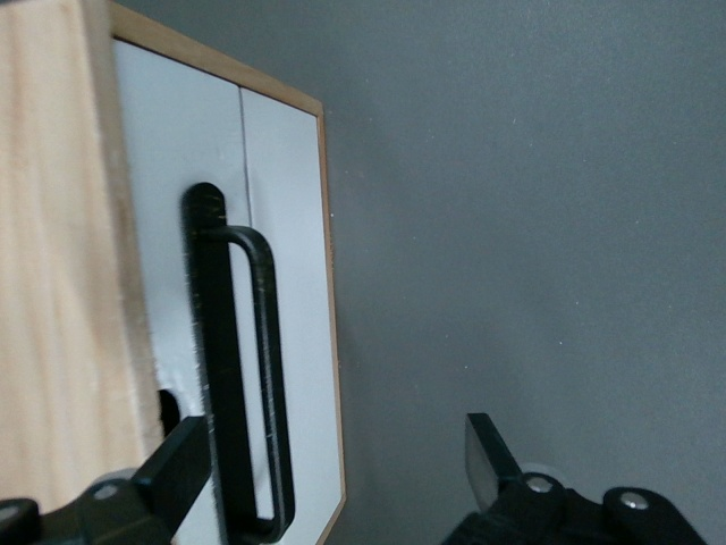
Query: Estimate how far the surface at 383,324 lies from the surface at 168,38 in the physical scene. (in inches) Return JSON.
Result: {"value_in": 9.7}
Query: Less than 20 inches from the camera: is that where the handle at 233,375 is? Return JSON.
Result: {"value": true}
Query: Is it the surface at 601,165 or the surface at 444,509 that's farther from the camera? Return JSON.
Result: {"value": "surface at 444,509"}
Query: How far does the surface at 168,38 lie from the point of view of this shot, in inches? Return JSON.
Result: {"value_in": 7.3}
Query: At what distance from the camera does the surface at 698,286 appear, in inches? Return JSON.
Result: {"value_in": 11.4}
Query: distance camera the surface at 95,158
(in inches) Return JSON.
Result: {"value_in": 6.1}
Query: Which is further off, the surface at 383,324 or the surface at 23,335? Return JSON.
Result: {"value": "surface at 383,324"}
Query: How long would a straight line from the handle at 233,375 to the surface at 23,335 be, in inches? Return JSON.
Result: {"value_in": 3.6}
